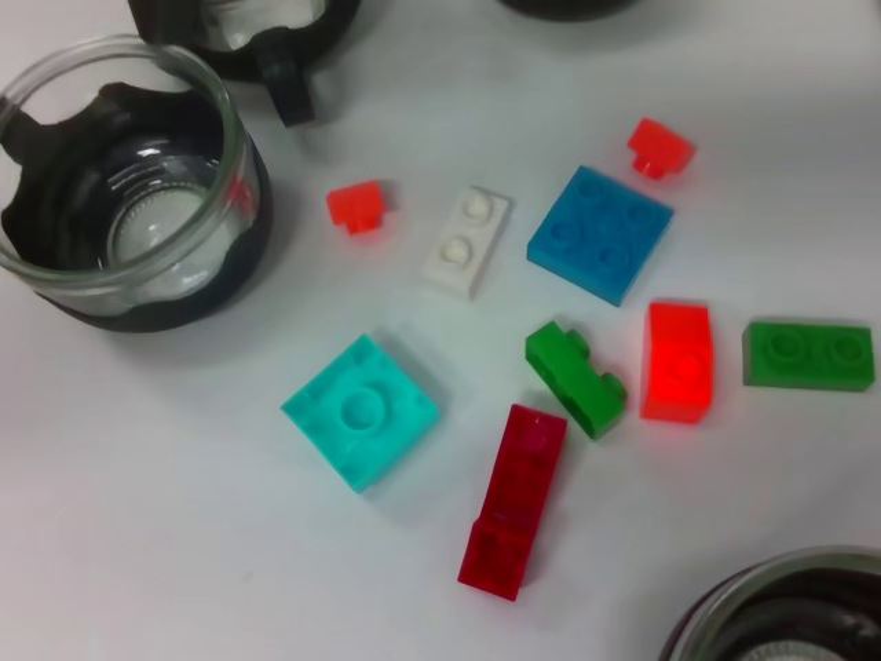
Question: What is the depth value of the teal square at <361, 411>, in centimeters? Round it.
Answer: Somewhere near 23 cm.

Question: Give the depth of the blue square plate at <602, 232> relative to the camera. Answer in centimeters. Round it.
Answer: Around 24 cm.

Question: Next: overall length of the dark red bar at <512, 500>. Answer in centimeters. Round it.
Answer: 5 cm.

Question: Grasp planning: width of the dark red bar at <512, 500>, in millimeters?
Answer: Somewhere near 15 mm.

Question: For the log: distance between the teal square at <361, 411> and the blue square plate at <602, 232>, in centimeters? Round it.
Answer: About 9 cm apart.

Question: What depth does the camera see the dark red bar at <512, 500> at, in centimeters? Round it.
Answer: Maybe 21 cm.

